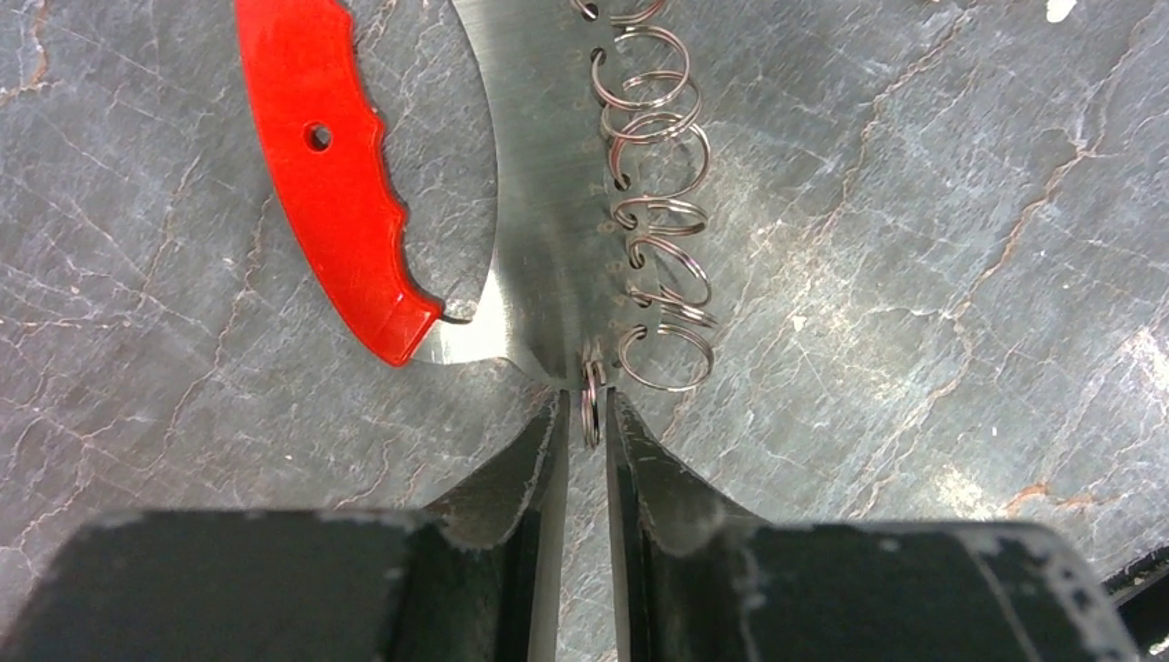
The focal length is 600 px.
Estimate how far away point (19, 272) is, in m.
0.153
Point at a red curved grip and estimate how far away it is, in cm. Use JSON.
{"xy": [346, 214], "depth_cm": 14.9}
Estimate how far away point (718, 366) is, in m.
0.161
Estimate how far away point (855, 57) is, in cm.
14.6
